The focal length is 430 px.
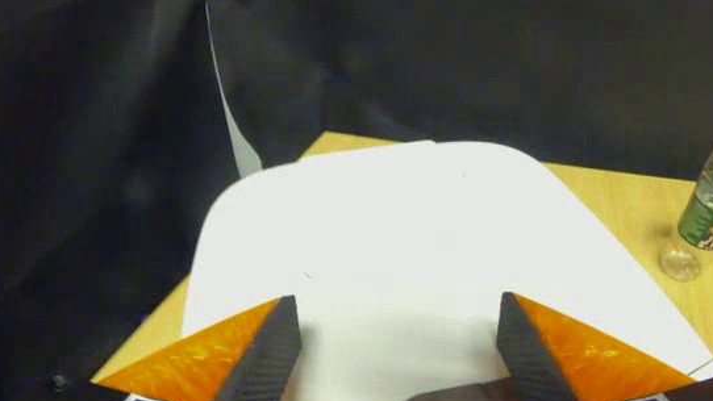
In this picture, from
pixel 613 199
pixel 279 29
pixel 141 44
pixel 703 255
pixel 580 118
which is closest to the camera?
pixel 703 255

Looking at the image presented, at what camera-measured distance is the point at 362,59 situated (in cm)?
68.8

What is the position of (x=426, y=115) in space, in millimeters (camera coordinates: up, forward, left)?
(162, 686, -118)

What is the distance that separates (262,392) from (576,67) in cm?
57.5

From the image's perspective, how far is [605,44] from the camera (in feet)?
1.480

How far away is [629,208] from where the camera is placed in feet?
1.439

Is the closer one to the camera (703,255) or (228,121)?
(703,255)

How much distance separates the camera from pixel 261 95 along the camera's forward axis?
34.30 inches

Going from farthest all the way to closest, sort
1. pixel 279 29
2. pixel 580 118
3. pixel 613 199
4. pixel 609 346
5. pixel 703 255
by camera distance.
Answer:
1. pixel 279 29
2. pixel 580 118
3. pixel 613 199
4. pixel 703 255
5. pixel 609 346

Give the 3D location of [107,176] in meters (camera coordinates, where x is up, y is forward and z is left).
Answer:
(0.030, 0.668, 0.452)

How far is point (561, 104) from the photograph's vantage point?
0.549 m

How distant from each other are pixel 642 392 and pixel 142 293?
3.112 feet

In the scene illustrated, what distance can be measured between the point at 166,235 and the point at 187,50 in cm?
44.5

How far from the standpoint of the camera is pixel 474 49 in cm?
56.4

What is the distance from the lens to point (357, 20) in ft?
2.095

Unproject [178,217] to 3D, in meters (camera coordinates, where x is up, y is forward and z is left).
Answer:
(-0.054, 0.876, 0.394)

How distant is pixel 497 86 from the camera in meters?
0.582

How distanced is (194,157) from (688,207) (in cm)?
88.5

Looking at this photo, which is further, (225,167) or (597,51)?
(225,167)

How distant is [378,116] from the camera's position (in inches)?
29.57

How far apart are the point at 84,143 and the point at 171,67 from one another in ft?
0.817

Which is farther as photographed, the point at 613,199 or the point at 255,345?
the point at 613,199

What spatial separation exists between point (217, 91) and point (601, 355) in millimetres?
920
